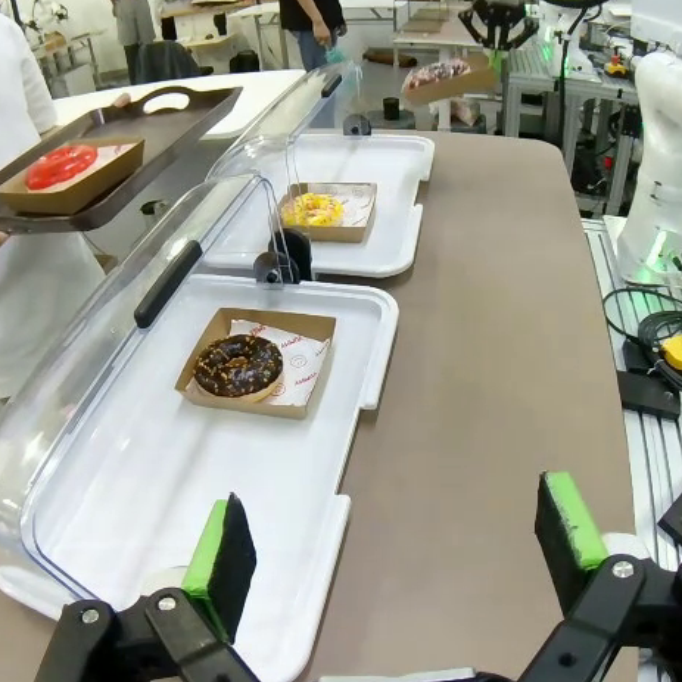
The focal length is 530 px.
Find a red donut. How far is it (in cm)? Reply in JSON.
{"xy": [61, 167], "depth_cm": 48.5}
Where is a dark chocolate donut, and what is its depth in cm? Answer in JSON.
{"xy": [239, 363], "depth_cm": 54.3}
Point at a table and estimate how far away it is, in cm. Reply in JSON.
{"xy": [508, 305], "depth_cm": 63.3}
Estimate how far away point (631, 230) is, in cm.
91.1
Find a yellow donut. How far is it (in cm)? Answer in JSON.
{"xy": [313, 209], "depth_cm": 76.4}
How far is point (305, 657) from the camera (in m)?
0.33
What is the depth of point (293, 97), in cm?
73.2
